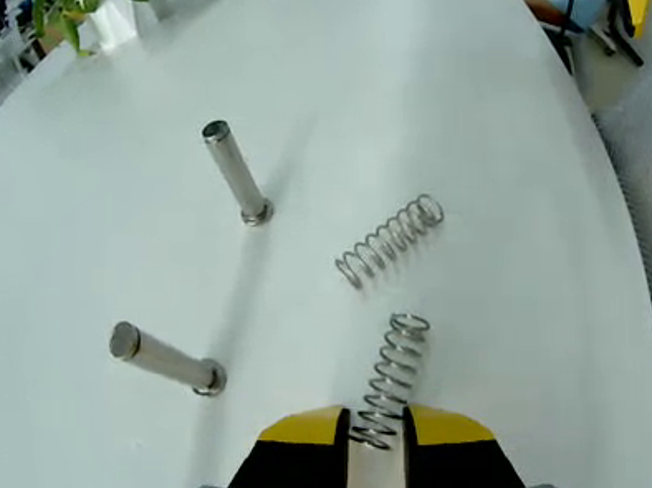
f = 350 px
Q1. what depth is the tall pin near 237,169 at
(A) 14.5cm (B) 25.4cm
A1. A

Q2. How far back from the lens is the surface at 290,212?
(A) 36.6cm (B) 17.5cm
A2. B

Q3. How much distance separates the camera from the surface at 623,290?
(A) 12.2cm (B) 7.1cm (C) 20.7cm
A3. A

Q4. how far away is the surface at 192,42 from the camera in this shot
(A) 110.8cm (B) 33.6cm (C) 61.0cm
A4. B

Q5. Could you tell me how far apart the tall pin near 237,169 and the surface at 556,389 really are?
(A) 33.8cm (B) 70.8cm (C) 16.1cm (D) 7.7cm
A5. C

